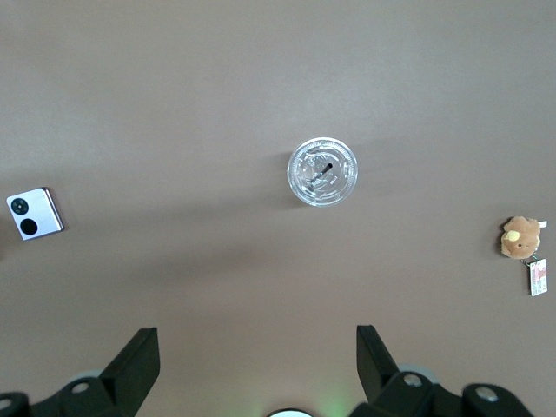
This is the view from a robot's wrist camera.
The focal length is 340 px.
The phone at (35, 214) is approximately 81 millimetres in width.
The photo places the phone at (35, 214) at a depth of 611 millimetres.
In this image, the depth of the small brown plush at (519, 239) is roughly 597 millimetres.
